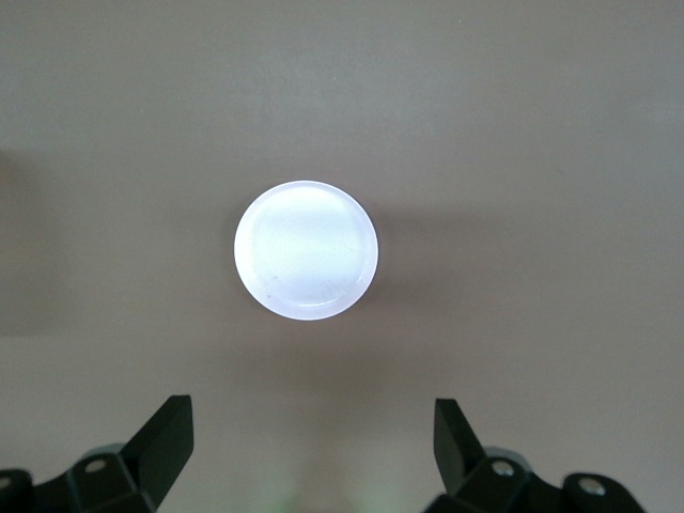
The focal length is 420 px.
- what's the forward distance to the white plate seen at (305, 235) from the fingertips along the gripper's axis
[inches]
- 15.1in
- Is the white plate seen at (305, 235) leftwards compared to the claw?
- Yes
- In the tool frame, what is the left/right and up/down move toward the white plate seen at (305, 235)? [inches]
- Left 1.5in, then up 1.8in
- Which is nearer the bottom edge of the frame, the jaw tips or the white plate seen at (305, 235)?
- The jaw tips
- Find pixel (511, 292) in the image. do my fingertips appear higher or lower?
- Lower
